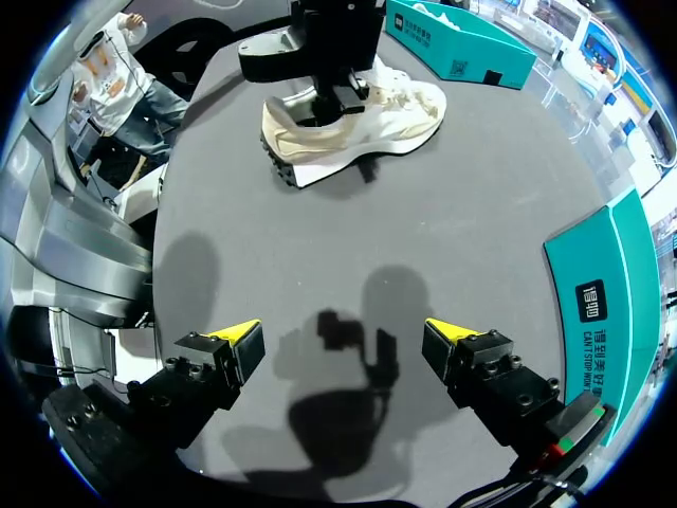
Pixel (418, 215) closer than 70cm to the lens? (yes/no)
=> Yes
What distance separates pixel (523, 288) from pixel (378, 219) in centimetres? Reply in plain English.
=> ~22.6cm
does pixel (523, 288) sit closer to the lens than pixel (160, 250) does
(yes/no)
=> Yes
What is the depth value of pixel (378, 219) in centimetres? Reply in plain English.
=> Roughly 27.3cm.
How far from the camera would you say pixel (327, 222) is in centimetres? Reply in plain English.
=> Roughly 27.6cm.
How far does pixel (418, 180) lie from the point of view of this shot in centimetres? Reply in plain English.
=> Roughly 28.8cm from the viewpoint.
Estimate depth: pixel (403, 97). (Unit: centimetres) Reply in plain English.
=> 24.3cm, roughly.
